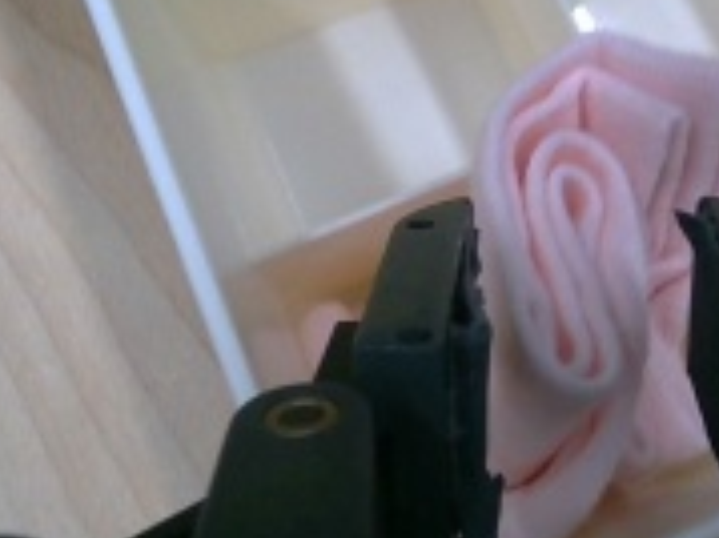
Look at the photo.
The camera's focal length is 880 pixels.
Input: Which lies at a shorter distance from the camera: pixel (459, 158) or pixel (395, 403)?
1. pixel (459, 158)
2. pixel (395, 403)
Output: 2
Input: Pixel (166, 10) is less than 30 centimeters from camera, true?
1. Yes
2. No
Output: 1
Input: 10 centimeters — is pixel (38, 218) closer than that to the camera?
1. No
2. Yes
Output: 1
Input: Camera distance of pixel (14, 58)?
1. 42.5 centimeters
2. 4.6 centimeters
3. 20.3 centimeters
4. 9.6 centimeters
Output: 3
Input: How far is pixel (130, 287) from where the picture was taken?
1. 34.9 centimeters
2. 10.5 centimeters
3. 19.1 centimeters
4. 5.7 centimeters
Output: 3
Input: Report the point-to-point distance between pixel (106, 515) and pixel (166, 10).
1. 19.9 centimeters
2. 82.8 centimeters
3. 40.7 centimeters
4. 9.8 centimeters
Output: 4
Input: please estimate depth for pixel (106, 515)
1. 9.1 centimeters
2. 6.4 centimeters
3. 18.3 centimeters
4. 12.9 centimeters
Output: 3
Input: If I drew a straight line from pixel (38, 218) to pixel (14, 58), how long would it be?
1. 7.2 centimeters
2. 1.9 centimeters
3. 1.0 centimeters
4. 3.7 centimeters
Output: 4
